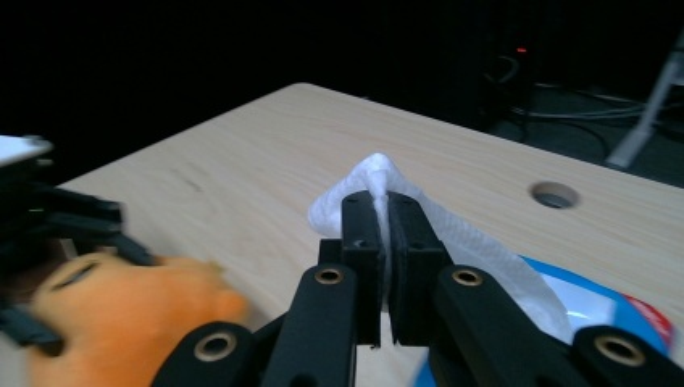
What is the distance between the camera and point (x=294, y=278) in mm? Just the number.
330
What's the range from the camera to the pack at (x=596, y=310) in mm? Just the number.
184
Depth of the orange plush at (x=121, y=315) from the viewer in mm? Just the number.
200
Between the white tissue at (x=379, y=183) and point (x=633, y=312), which is at greater depth?
point (x=633, y=312)
Point (x=473, y=112) is less than 4000 millimeters from camera, true? Answer yes or no.
Yes
Quick one: point (x=483, y=224) nearer the lens than point (x=525, y=168)? Answer yes or no.
Yes
